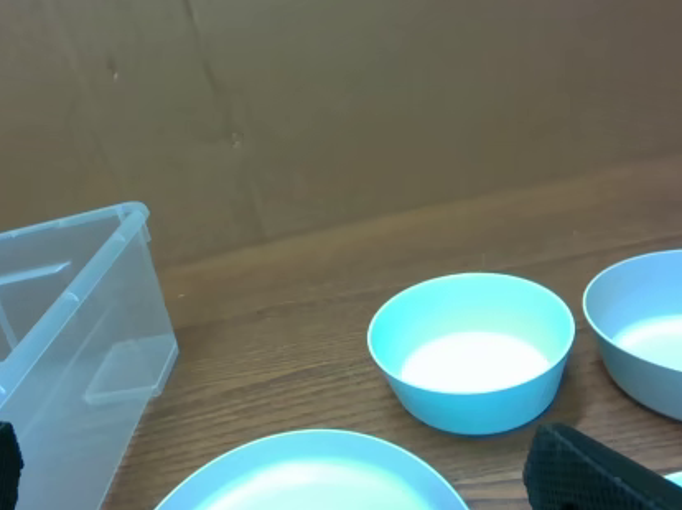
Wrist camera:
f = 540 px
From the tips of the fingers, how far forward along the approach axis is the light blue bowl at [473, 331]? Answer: 0.257 meters
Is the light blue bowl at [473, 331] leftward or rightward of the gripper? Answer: right
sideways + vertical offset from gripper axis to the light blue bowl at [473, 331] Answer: right: 0.148 meters / down: 0.137 meters
